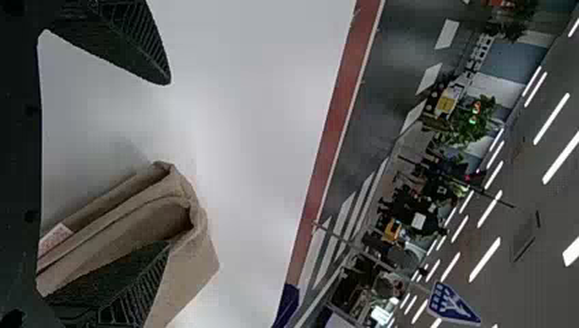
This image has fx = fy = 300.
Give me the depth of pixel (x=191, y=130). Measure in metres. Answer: 0.30 meters
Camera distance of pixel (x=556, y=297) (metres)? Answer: 3.34 meters
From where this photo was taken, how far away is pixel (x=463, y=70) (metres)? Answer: 9.33 meters
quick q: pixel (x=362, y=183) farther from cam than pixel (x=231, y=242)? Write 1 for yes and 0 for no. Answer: 1
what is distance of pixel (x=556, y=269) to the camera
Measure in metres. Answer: 3.60 meters
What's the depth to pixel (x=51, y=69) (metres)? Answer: 0.18 meters
